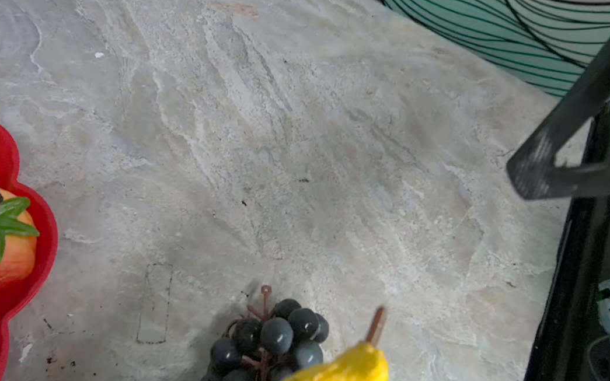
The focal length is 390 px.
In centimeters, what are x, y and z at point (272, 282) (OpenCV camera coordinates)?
(-2.6, 6.5, 29.0)

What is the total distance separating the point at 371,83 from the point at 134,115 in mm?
251

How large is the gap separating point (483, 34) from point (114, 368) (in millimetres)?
582

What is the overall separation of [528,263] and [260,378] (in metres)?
0.263

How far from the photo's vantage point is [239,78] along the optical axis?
0.407m

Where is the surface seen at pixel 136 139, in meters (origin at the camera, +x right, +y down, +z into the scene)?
(-0.149, -0.041, 0.334)

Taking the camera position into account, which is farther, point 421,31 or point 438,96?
point 421,31

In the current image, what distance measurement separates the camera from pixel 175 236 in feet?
0.957

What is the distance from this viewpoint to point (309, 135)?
15.14 inches

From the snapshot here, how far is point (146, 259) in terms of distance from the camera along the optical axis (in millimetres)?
276

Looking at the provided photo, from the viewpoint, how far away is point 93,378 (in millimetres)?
225

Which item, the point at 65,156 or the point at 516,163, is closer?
the point at 516,163

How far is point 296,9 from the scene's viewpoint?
0.496m

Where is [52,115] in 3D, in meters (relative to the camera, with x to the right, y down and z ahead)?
(-0.222, -0.061, 0.328)

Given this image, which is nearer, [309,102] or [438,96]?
[309,102]

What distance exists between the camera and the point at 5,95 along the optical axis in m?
0.328

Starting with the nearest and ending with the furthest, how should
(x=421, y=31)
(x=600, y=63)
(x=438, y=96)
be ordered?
(x=600, y=63) < (x=438, y=96) < (x=421, y=31)

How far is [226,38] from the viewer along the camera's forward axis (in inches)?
17.24

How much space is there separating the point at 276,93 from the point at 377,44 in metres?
0.158

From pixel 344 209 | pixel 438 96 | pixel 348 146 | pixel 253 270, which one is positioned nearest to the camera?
pixel 253 270

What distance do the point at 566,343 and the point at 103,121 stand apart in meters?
0.418

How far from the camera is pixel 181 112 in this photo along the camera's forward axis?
0.364 meters

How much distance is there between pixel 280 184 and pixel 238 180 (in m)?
0.037
